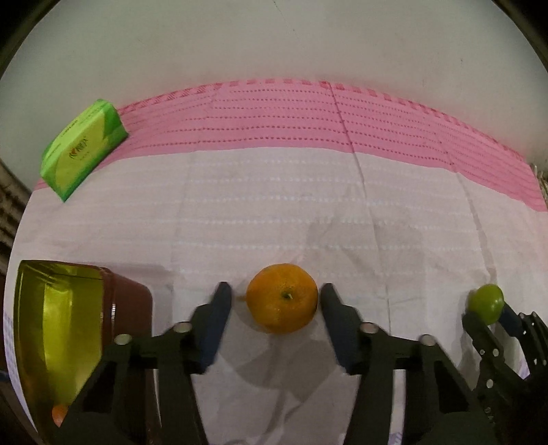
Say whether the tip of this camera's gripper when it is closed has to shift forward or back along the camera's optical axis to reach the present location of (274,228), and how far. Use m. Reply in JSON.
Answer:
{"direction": "forward", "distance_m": 0.023}

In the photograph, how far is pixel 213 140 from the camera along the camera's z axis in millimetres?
197

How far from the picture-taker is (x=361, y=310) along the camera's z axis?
0.126 m

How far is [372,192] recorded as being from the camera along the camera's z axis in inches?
6.56

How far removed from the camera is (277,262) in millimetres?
143

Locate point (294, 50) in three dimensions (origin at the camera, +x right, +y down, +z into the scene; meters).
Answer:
(0.026, -0.248, 0.208)

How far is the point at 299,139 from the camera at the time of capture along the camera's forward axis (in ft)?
0.638

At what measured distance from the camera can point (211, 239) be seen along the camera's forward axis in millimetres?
150

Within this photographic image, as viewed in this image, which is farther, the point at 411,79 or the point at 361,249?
the point at 411,79

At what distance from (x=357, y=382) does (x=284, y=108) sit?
0.275 m

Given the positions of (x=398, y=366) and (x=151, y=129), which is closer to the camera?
(x=398, y=366)

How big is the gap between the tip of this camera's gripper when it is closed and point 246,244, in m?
0.037

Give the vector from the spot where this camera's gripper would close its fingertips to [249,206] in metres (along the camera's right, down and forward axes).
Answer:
(-0.020, -0.054, 0.031)

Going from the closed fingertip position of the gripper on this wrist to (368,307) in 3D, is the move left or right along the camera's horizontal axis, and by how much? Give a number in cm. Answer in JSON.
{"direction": "right", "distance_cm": 6.4}

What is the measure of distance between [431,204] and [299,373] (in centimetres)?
18.4

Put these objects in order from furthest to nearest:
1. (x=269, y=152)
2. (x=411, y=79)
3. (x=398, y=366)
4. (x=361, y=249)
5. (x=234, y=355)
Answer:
1. (x=411, y=79)
2. (x=269, y=152)
3. (x=361, y=249)
4. (x=234, y=355)
5. (x=398, y=366)

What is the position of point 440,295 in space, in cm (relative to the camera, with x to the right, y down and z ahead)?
(13.4, 5.2, 12.5)

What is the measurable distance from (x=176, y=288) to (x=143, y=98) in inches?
13.27

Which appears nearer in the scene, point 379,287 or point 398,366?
point 398,366

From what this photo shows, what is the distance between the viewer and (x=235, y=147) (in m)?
0.192

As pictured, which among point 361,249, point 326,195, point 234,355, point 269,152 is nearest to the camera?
point 234,355

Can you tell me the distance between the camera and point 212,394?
10.2 centimetres

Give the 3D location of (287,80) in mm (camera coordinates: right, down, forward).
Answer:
(18, -218, 248)

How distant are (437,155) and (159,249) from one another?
1.029 ft

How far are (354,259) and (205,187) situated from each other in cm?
13.3

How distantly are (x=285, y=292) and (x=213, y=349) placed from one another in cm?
4.6

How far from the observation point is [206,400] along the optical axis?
0.100m
